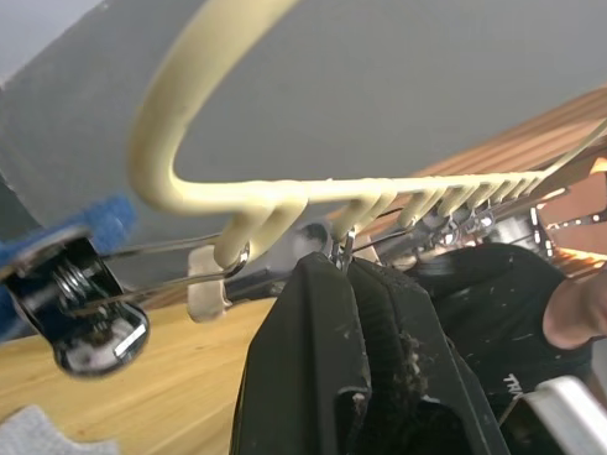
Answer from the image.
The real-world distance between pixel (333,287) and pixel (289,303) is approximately 7 mm.
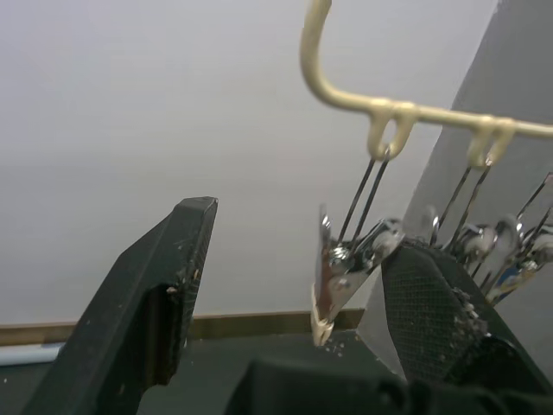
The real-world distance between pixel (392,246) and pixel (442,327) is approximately 32 mm.
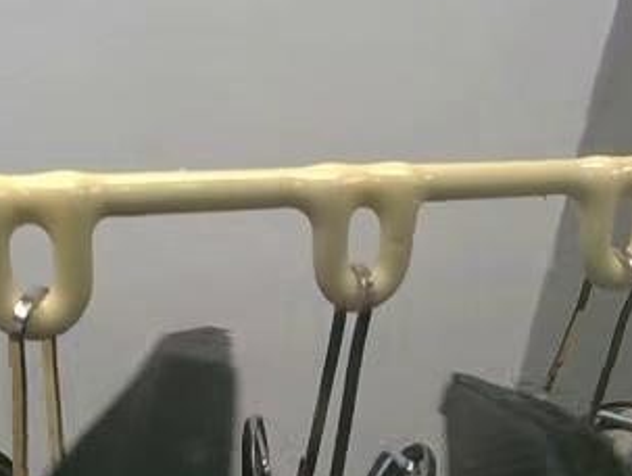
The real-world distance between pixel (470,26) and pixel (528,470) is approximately 838 mm.
